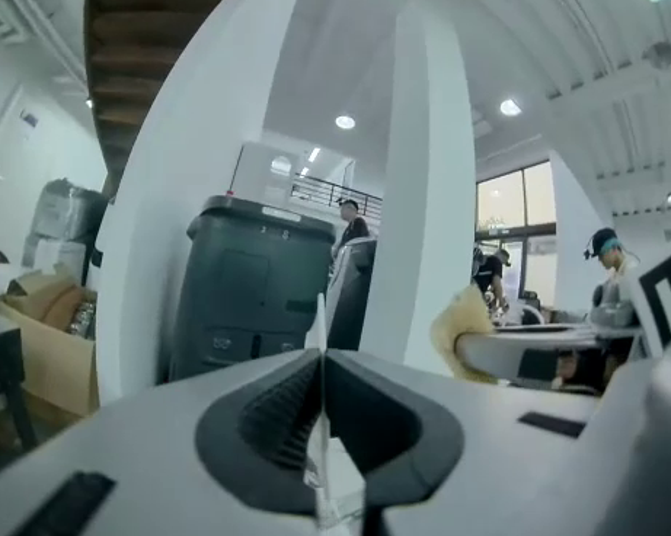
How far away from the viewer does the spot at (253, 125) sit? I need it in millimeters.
approximately 2082 mm

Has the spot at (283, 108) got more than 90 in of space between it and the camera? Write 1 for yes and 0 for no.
1

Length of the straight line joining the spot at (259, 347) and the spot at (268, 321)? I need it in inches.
approximately 3.8 in

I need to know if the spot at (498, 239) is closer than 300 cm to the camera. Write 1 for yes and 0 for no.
0

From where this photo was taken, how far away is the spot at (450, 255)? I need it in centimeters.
approximately 56.3 cm

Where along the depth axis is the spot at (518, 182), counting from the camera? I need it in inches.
approximately 183.1 in

